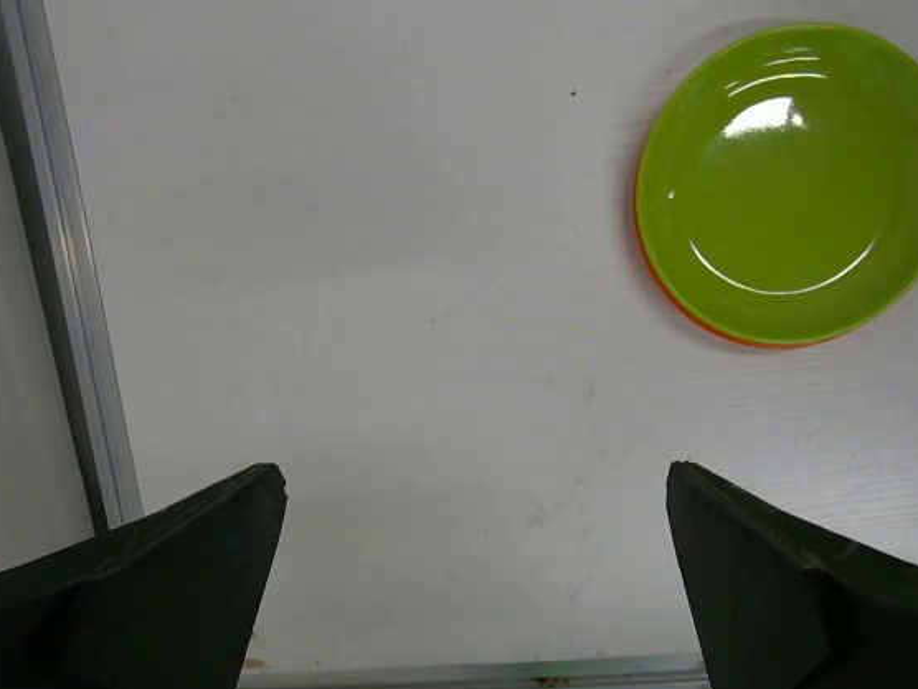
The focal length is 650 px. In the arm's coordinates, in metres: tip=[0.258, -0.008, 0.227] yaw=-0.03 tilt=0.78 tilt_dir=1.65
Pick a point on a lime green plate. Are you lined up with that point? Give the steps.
Lime green plate: at (799, 172)
Spot straight below the gripper: (527, 391)
Offset right in the image ≈ 0.138 m
Offset up in the image ≈ 0.112 m
Image right, in the arm's axes = (cos(yaw), sin(yaw)) = (cos(-0.03), sin(-0.03)) = (1.000, -0.030)
Image up, in the arm's axes = (-sin(yaw), cos(yaw)) = (0.030, 1.000)
Move = offset right × image right + offset up × image up = 0.138 × (1.000, -0.030) + 0.112 × (0.030, 1.000) = (0.141, 0.108) m
Target = tip + move = (0.258, -0.008) + (0.141, 0.108) = (0.399, 0.100) m
Distance to move = √(0.141² + 0.108²) = 0.178 m
Lined up (within 0.02 m)? 0.178 ≥ 0.02, so no
